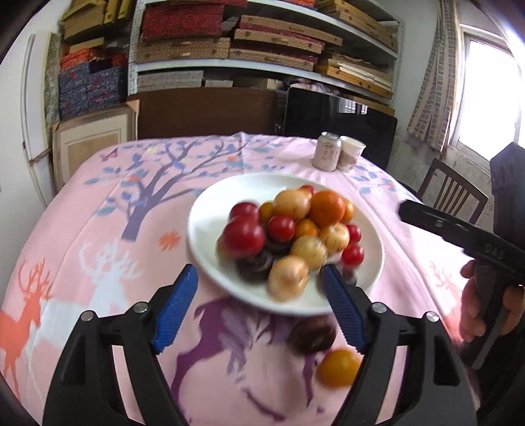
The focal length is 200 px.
**Question:** If a fog effect that thickens with distance were added to this image, which of the red tomato at (279, 226) or the paper cup would look more washed out?
**Answer:** The paper cup

**Question:** To find the paper cup in a copy of this photo flipped top-to-bottom, should you look on the right or left?
**Answer:** Right

**Question:** Which way should the camera turn, right or left, for the paper cup to still be visible after whatever is at the centre of the current view has left the frame?
**Answer:** Right

**Question:** Which of the red tomato at (279, 226) or the paper cup sits with a smaller gap to the image's lower border?
**Answer:** The red tomato

